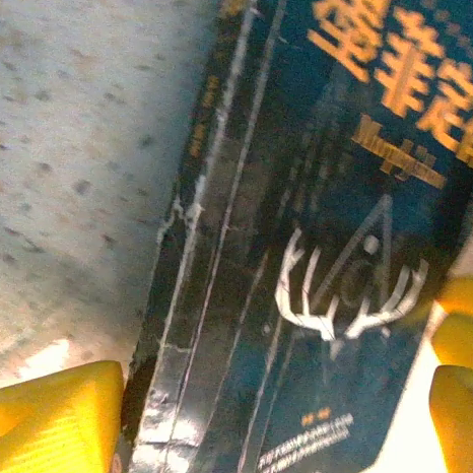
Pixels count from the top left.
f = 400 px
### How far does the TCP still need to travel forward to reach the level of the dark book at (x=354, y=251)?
4.6 cm

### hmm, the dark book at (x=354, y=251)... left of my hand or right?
Right

